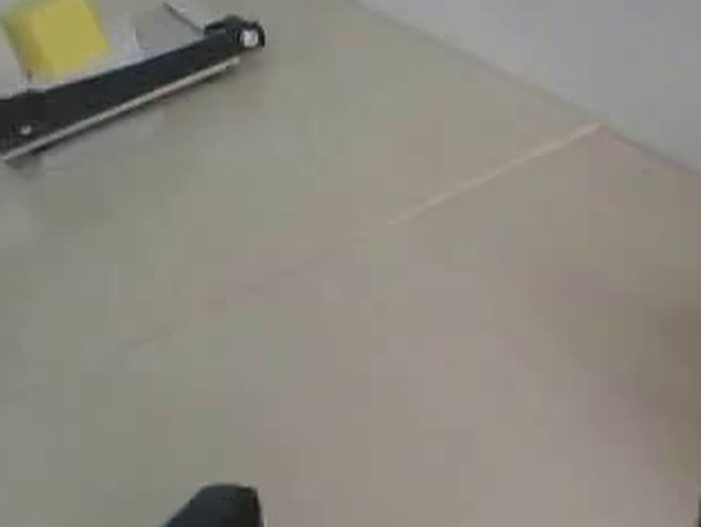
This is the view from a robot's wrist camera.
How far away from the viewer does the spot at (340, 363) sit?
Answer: 0.567 metres.
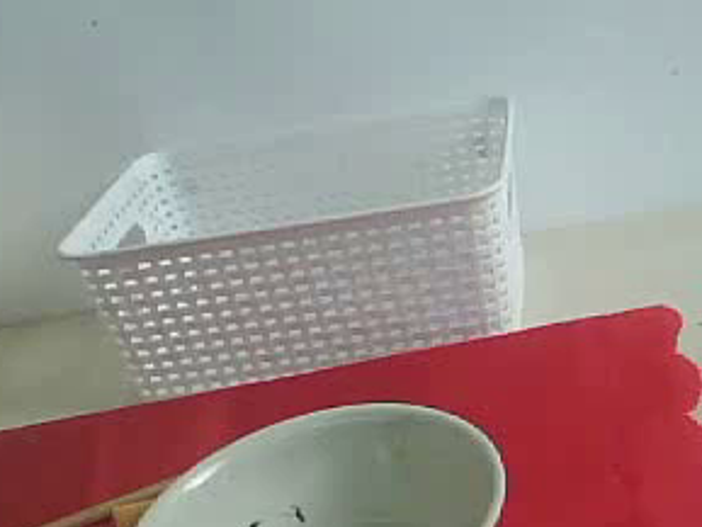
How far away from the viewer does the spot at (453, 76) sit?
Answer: 0.662 metres.
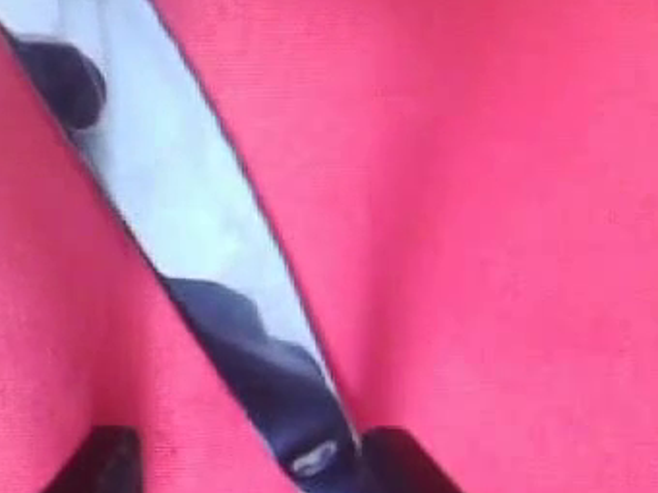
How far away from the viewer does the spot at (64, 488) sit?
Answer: 0.096 metres.
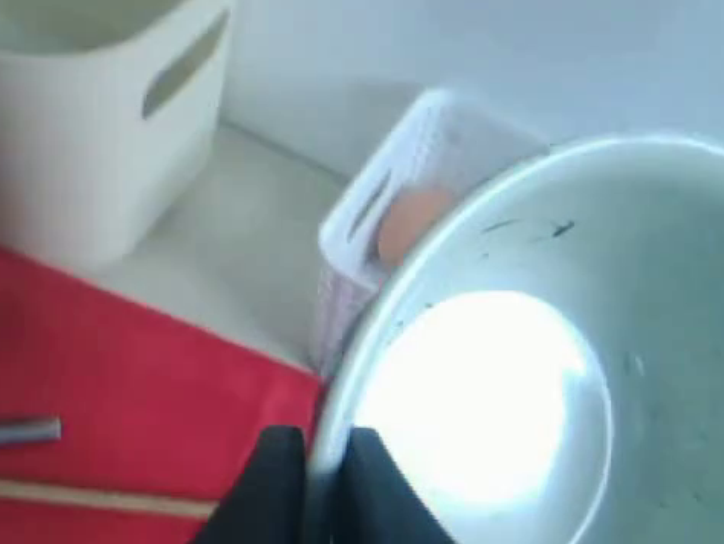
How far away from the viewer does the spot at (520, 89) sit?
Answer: 0.393 metres.
